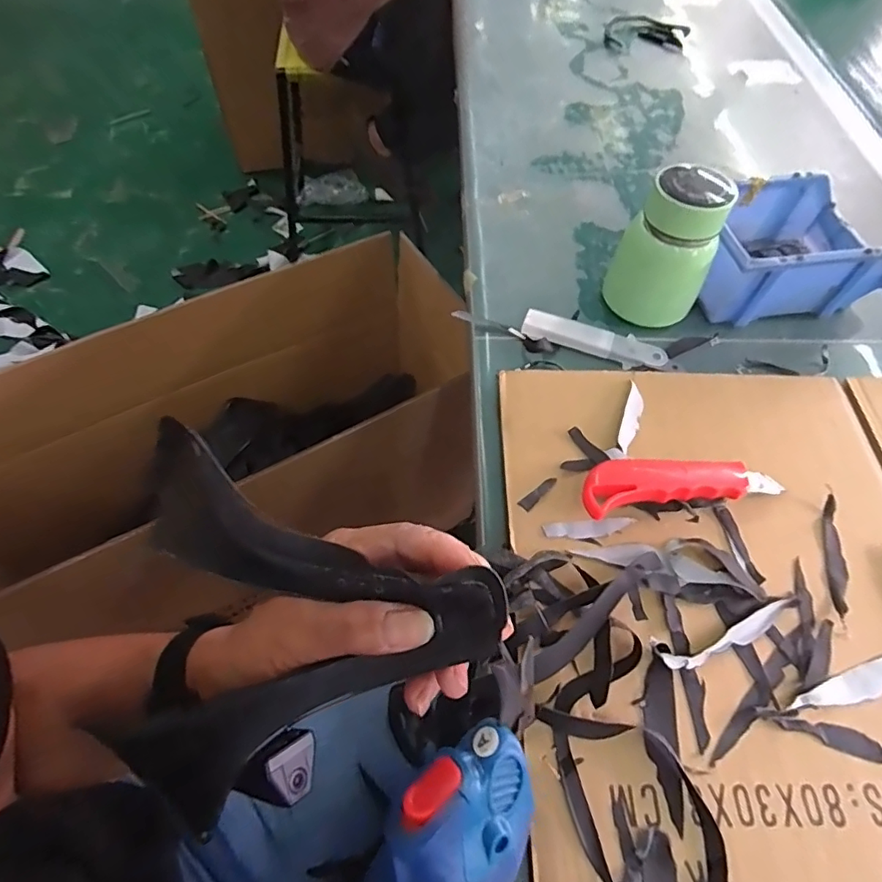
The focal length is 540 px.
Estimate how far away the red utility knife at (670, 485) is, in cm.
38.9
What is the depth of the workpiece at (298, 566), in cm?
22.4
